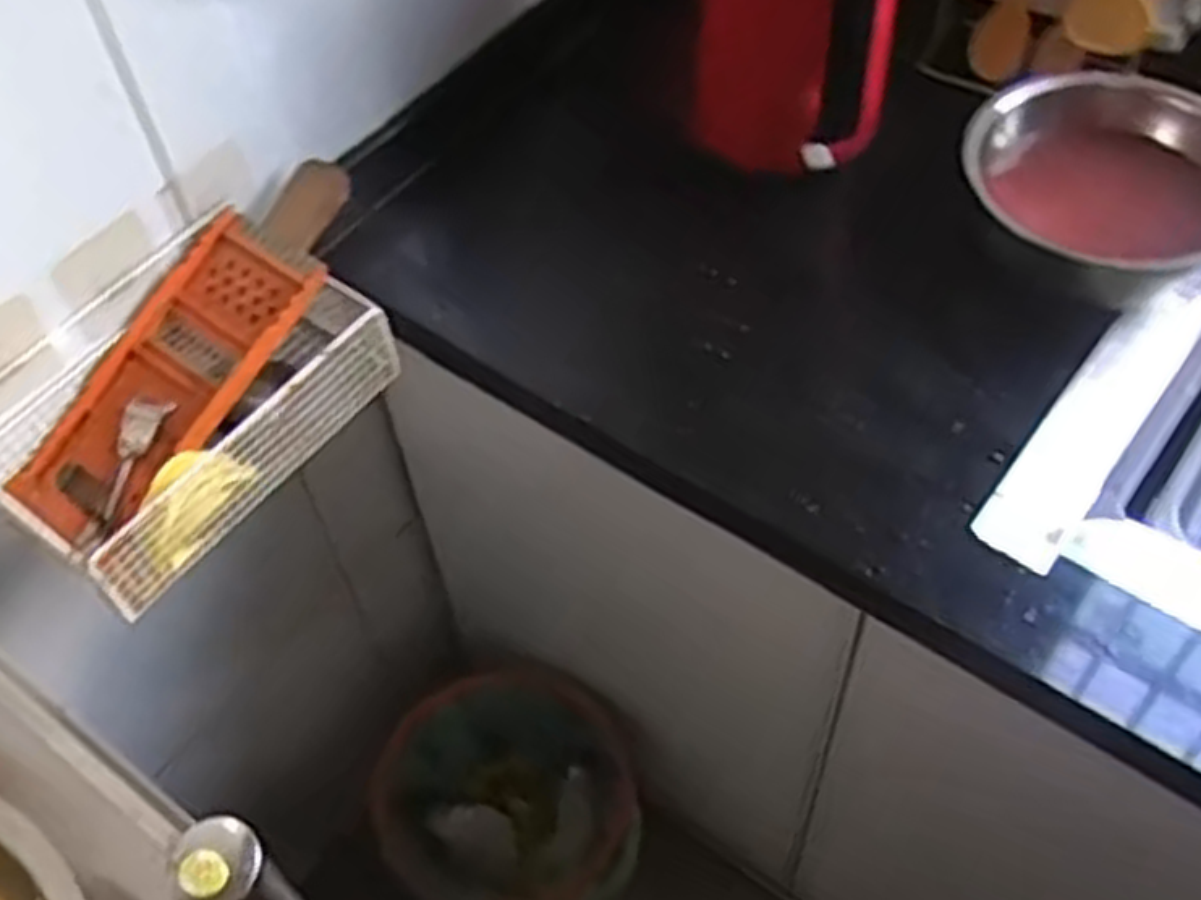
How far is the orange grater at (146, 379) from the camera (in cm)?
79.0
